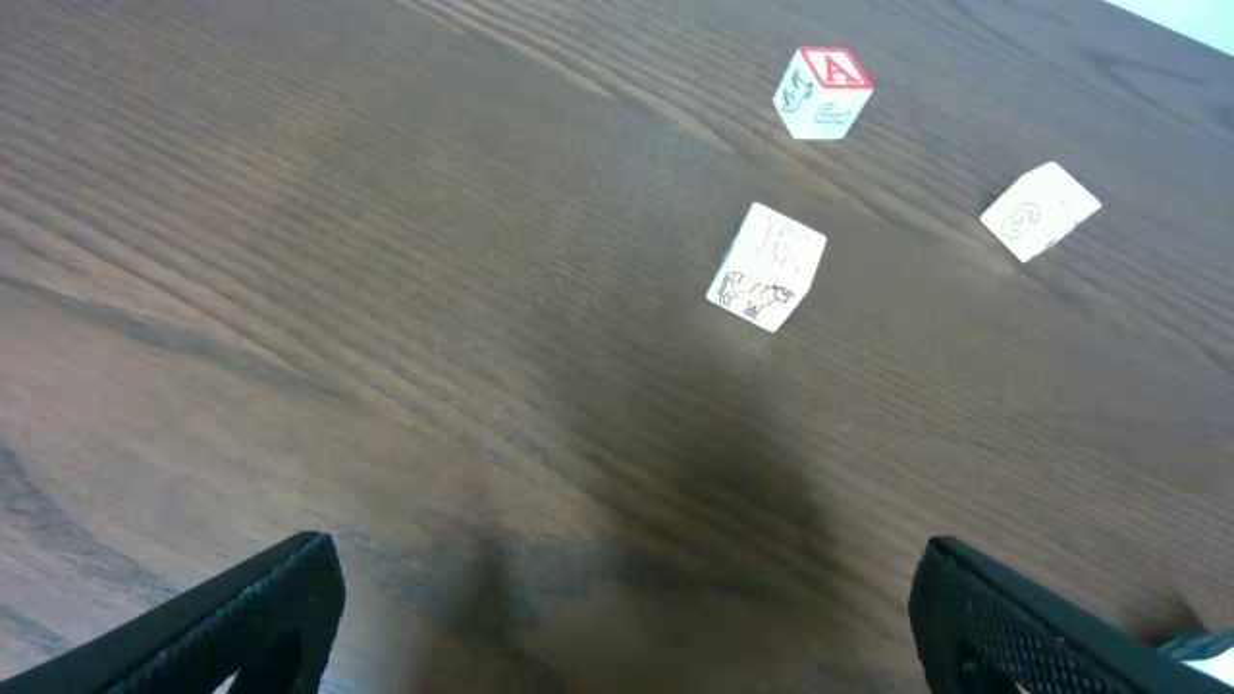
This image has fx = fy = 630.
Operator: Rotate the picture 90 degrees clockwise. Does the cube at (1047, 203) end up above or below the block at (824, 89)?
A) below B) above
Robot: A)
Operator: If the goal is to get the cube at (1047, 203) nearer the photo's vertical midline, should I tap its right or left side?
A) right B) left
Robot: A)
Operator: Which is safer from a crop that removes the top part of the photo, the cube at (1047, 203) or the block at (824, 89)?
A) the cube B) the block
Robot: A)
